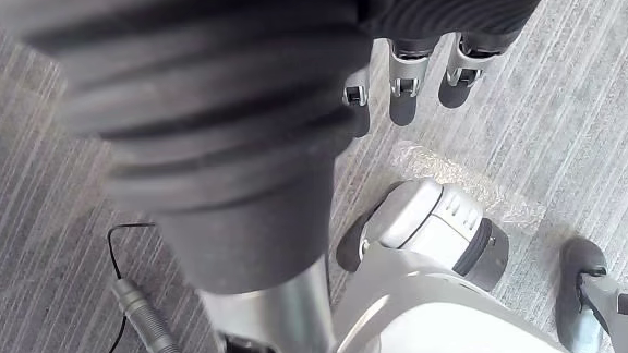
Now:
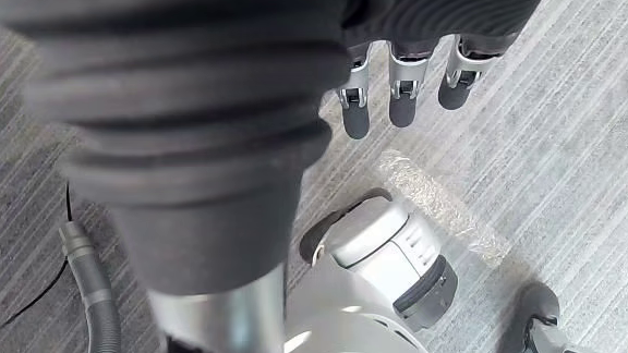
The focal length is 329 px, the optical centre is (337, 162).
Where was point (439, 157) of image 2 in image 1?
[452, 137]
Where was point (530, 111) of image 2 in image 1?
[533, 69]
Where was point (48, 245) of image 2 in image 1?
[105, 306]
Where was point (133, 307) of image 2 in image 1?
[195, 347]
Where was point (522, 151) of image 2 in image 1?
[534, 111]
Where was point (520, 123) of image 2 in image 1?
[526, 83]
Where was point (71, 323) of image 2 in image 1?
out of view
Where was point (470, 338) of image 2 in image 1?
[525, 308]
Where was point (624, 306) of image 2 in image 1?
out of view
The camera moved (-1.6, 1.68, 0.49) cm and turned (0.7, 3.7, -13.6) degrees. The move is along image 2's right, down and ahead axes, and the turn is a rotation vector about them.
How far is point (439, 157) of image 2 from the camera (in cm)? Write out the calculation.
In image 1: (452, 137)
Lens distortion: small
With the camera's turn undone = (452, 137) rotated by (-0.7, -3.7, 13.6) degrees = (431, 166)
Shift in y = 166 − 157 = 9 px, too small to triangulate
Depth by eye ≈ 61.3 cm
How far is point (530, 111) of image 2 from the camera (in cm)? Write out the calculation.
In image 1: (533, 69)
Lens distortion: small
With the camera's turn undone = (533, 69) rotated by (-0.7, -3.7, 13.6) degrees = (520, 121)
Shift in x = 520 − 530 = -10 px
Pixels from centre = 520 − 337 = 183 px
Depth = (focal length × move right − pixels from centre × move ahead) / shift = (329 × (-1.6) − 183 × 0.49) / (-10) = (-526.4 − 89.67) / (-10) = -616.07 / (-10) = 61.6 cm
